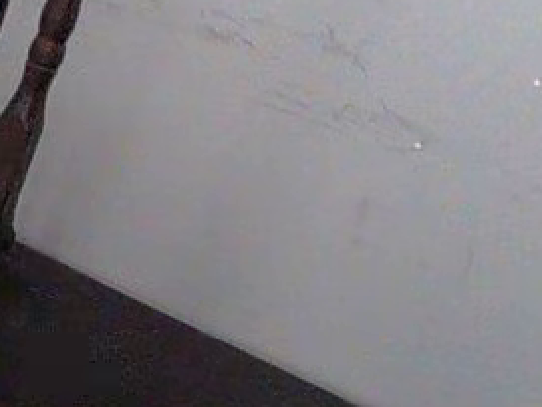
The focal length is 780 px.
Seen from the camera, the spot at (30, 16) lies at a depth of 0.436 m.
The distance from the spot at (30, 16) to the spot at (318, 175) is 0.187 m.
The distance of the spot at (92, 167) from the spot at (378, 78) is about 0.171 m.
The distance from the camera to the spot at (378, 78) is 0.424 m.
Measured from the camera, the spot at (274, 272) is 0.466 m away.
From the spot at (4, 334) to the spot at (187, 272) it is 0.124 m.
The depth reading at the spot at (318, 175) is 0.444 m.
